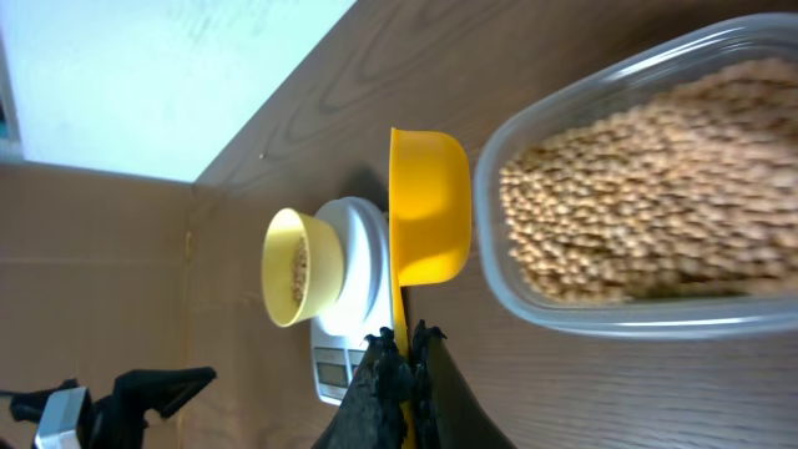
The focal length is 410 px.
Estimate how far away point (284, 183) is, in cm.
62.6
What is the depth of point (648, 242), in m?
0.19
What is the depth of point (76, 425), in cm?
30.4
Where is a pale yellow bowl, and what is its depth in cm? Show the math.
Location: (319, 235)
Edges: (302, 213), (302, 319)
Apparent size = 319 - 213 = 106 px
True size ≈ 10.1 cm
Depth = focal length * true size / apparent size = 410 * 10.1 / 106 = 39.1 cm
